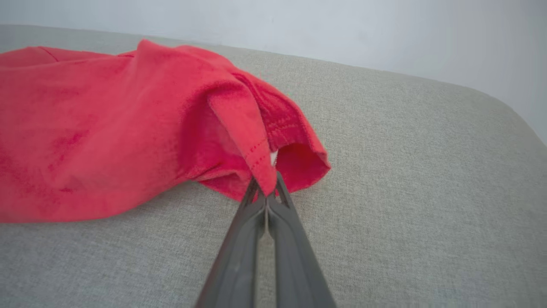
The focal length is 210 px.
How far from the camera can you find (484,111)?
260 millimetres

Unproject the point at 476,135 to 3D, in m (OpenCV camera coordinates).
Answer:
(0.222, -0.019, 0.218)

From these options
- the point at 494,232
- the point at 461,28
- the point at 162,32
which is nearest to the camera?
the point at 494,232

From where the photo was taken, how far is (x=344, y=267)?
0.414 feet

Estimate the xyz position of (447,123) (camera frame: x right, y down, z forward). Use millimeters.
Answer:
(193, -32, 224)

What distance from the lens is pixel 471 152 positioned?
0.198 m

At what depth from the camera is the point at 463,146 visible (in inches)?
8.01

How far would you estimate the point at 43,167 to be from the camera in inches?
4.94

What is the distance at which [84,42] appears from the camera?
28.3cm

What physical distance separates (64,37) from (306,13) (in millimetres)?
392

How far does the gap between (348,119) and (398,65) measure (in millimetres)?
305

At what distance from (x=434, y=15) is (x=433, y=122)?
0.256 meters

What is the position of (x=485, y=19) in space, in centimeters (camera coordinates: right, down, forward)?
(35.8, -22.4, 32.7)

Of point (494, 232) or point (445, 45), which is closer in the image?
point (494, 232)

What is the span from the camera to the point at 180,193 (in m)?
0.145

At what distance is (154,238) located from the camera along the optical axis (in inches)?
5.04

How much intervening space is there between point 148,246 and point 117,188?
3.9 centimetres

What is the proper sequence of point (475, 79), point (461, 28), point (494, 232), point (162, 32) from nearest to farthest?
point (494, 232) < point (461, 28) < point (475, 79) < point (162, 32)

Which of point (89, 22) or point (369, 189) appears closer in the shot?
point (369, 189)

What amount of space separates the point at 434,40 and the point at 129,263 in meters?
0.528

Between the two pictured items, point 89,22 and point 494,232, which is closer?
point 494,232

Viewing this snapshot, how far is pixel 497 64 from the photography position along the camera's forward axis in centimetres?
36.9

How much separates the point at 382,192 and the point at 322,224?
2.21 inches
